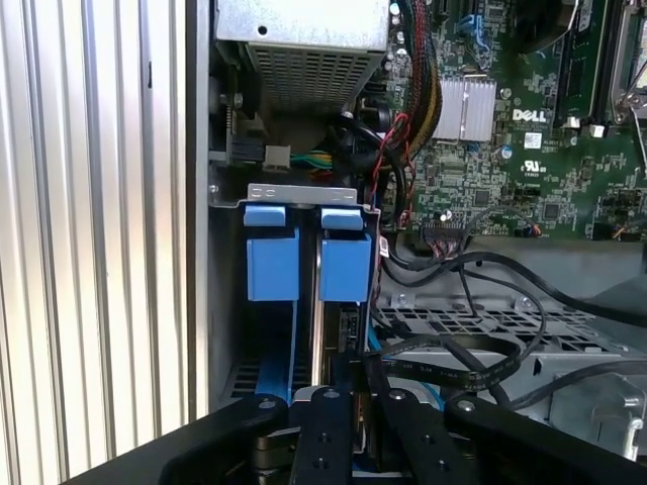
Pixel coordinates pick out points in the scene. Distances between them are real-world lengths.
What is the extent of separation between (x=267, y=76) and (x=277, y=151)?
3.7 cm

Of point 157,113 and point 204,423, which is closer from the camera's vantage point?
point 204,423

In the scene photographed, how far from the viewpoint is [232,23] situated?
0.141 meters

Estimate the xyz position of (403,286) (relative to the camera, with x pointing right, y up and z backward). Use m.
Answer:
(0.066, -0.031, -0.324)

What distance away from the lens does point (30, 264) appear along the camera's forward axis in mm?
307

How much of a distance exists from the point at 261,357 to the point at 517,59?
0.931 feet

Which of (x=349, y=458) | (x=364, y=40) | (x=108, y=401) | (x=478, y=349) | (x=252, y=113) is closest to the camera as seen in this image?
(x=349, y=458)

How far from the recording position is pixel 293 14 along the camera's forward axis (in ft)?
0.469

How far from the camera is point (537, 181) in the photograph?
310 millimetres

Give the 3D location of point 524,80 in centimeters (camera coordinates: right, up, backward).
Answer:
(15.0, 12.5, -29.6)

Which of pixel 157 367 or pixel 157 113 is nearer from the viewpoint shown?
pixel 157 113

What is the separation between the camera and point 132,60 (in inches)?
11.61

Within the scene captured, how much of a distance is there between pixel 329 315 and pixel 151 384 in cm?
22.5

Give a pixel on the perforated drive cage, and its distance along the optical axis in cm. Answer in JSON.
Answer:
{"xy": [486, 324], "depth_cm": 29.2}

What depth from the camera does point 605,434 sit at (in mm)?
203

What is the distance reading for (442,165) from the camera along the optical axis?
0.989 ft

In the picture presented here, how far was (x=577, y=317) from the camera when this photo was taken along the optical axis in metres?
0.309

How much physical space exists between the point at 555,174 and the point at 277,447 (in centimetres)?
30.7
